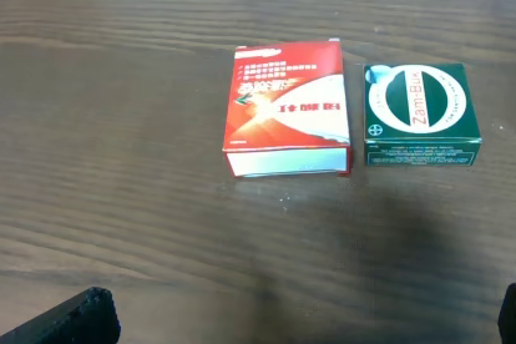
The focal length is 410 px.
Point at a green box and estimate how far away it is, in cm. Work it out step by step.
Pixel: (421, 124)
Opposite edges: (365, 114), (474, 114)
Apparent size = 474 - 365 = 109 px
Physical size ≈ 6.0 cm
Depth = focal length × physical size / apparent size = 410 × 6.0 / 109 = 22.6 cm
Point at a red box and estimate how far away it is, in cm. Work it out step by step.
Pixel: (288, 137)
Opposite edges: (228, 110), (345, 106)
Apparent size = √((345 - 228)² + (110 - 106)²) = 117 px
Physical size ≈ 6.9 cm
Depth = focal length × physical size / apparent size = 410 × 6.9 / 117 = 24.2 cm
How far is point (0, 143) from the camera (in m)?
0.29
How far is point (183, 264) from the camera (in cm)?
21.9
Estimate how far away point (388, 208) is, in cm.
22.6
